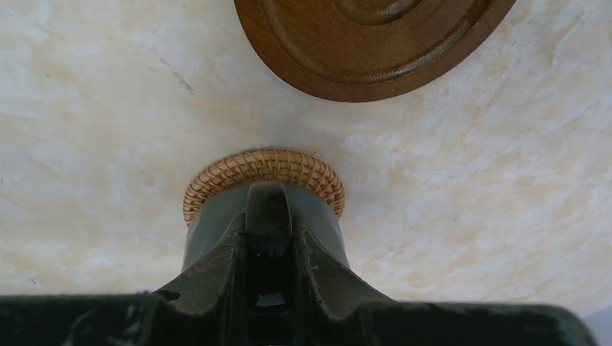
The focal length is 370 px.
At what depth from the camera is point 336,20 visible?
0.468ft

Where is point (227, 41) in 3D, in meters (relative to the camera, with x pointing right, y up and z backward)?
(-0.032, 0.054, -0.150)

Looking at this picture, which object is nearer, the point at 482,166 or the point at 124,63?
the point at 124,63

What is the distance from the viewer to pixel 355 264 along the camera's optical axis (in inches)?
11.84

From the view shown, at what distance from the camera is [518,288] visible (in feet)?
1.294

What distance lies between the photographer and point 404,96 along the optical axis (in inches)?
7.33

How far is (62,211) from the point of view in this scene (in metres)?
0.203

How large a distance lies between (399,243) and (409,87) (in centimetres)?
15.3

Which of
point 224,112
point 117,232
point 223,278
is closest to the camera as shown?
point 223,278

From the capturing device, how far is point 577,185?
269 mm

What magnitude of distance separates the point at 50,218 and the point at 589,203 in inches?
14.69

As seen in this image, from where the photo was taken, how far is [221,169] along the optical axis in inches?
7.61

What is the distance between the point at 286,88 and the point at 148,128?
0.068 m

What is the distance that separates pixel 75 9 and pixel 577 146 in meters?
0.277

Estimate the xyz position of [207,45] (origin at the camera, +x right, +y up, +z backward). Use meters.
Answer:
(-0.040, 0.052, -0.149)

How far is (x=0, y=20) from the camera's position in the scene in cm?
12.8

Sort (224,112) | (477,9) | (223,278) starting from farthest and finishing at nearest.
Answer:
(224,112) > (477,9) > (223,278)

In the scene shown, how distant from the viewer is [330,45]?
14.9cm

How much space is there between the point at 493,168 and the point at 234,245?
19.4 cm

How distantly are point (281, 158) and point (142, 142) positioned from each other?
2.77 inches

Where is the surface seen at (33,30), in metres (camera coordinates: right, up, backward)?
(-0.103, 0.054, -0.132)

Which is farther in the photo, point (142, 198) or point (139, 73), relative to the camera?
point (142, 198)

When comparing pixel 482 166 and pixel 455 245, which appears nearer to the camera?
pixel 482 166
